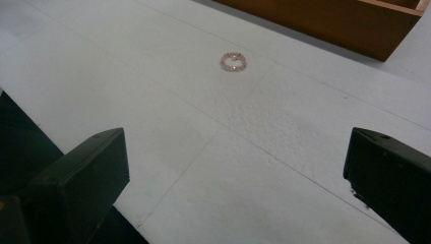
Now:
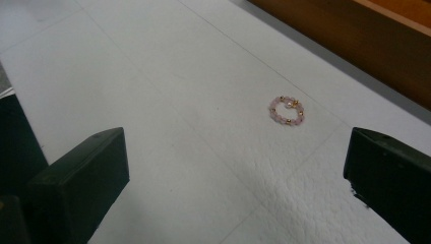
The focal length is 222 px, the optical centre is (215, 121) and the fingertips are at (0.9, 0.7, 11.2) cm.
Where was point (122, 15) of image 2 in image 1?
[91, 19]
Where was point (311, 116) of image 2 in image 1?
[252, 62]
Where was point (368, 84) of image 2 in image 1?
[290, 35]
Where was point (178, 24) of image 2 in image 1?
[139, 19]
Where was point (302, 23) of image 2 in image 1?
[235, 1]
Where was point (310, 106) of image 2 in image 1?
[250, 56]
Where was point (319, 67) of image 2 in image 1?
[253, 29]
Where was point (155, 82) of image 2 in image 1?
[127, 62]
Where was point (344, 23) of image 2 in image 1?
out of view
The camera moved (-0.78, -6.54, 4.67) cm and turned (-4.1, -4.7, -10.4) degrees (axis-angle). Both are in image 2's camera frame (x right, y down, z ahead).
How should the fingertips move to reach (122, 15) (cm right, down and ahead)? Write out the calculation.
In image 1: (91, 19)
Lens distortion: small
With the camera's turn undone = (91, 19) rotated by (4.1, 4.7, 10.4) degrees = (131, -16)
Shift in y = -16 − 15 = -31 px
Pixels from centre = -16 − 121 = -137 px
Depth = (focal length × move down − pixels from centre × move ahead) / shift = (222 × (-6.54) − (-137) × 4.67) / (-31) = (-1451.88 − (-639.79)) / (-31) = -812.09 / (-31) = 26.2 cm
Right of the camera ≈ -11.0 cm
Down from the camera ≈ -12.6 cm
From the fingertips = (right, down, depth) − fingertips = (-11.0, -12.6, 26.2) − (0.9, 0.7, 11.2) = (-11.9, -13.3, 15.0) cm
Would the fingertips close on that exact spot? no
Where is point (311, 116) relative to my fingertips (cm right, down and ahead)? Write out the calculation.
In image 1: (252, 62)
Lens distortion: small
With the camera's turn undone = (252, 62) rotated by (4.1, 4.7, 10.4) degrees = (284, 53)
Shift in y = 53 − 116 = -63 px
Pixels from centre = 53 − 121 = -68 px
Depth = (focal length × move down − pixels from centre × move ahead) / shift = (222 × (-6.54) − (-68) × 4.67) / (-63) = (-1451.88 − (-317.56)) / (-63) = -1134.32 / (-63) = 18.0 cm
Right of the camera = (x − centre x) × depth / focal length = (311 − 215) × 18.0 / 222 = 7.8 cm
Down from the camera = (y − centre y) × depth / focal length = (116 − 121) × 18.0 / 222 = -0.4 cm
From the fingertips = (right, down, depth) − fingertips = (7.8, -0.4, 18.0) − (0.9, 0.7, 11.2) = (6.9, -1.1, 6.8) cm
Would the fingertips close on that exact spot? no
